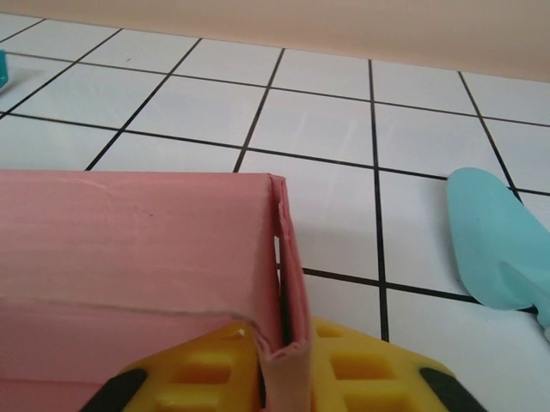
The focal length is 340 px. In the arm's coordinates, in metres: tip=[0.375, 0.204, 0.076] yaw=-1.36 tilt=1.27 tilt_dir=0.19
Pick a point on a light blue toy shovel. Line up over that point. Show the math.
Light blue toy shovel: pixel (501, 244)
Going straight down, the gripper lands at: (274, 408)
Error right in the picture ≈ 0.127 m
Error up in the picture ≈ 0.078 m
Picture right, in the arm's axes = (cos(yaw), sin(yaw)) = (cos(-1.36), sin(-1.36)) = (0.209, -0.978)
Picture up, in the arm's axes = (-sin(yaw), cos(yaw)) = (0.978, 0.209)
Move = error right × picture right + error up × picture up = 0.127 × (0.209, -0.978) + 0.078 × (0.978, 0.209) = (0.103, -0.108) m
New position = tip + move = (0.375, 0.204) + (0.103, -0.108) = (0.478, 0.096) m
Length of the move = √(0.103² + (-0.108)²) = 0.149 m
Lined up already (within 0.02 m)? 0.149 ≥ 0.02, so no
